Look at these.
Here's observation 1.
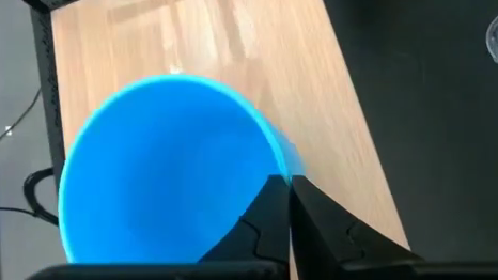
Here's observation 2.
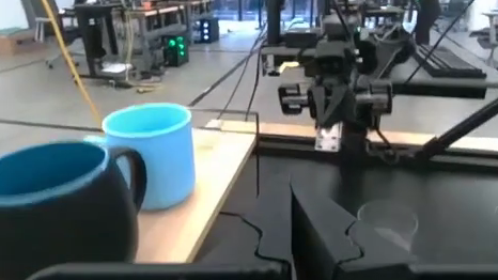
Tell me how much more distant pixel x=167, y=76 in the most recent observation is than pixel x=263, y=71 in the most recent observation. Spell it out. Two hundred eighty-three centimetres
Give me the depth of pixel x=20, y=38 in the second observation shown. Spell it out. Five hundred thirty-three centimetres
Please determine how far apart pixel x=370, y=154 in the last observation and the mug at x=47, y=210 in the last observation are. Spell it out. Sixty-seven centimetres
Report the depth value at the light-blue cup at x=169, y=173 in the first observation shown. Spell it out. Seventeen centimetres
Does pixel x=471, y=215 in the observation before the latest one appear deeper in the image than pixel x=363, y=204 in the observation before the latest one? Yes
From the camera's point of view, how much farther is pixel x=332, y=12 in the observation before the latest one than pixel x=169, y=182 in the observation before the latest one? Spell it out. Twenty-one centimetres
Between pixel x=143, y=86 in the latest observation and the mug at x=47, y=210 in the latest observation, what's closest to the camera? The mug at x=47, y=210 in the latest observation
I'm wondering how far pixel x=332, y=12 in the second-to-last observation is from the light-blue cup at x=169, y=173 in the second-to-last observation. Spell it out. Twenty-nine centimetres
